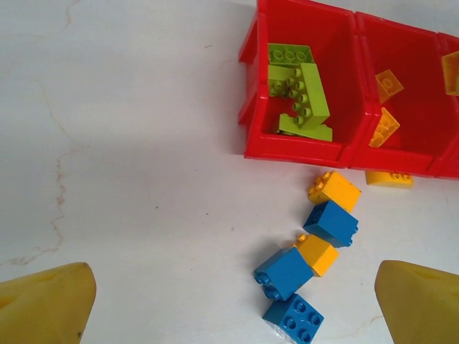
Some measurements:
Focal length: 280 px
Q: Would the yellow brick at (318,252) survive a crop that discards the right half of the image?
A: No.
Q: If the photo were rotated 180 degrees, which side would the yellow brick at (318,252) end up on, right or left?
A: Left.
Q: From the camera's view, which way should the gripper move to get away from the small blue brick at (285,271): right or left?
A: Left.
Q: If a sonar at the camera pinged, whose echo would come back first, the lime green lego at (284,55) or the larger blue brick at (294,318)?
A: The larger blue brick.
Q: Suppose you tipped the photo onto its side so its top edge faced right. Which of the yellow brick at (318,252) or the lime green lego at (284,55) would sit nearer the right edge?
A: The lime green lego.
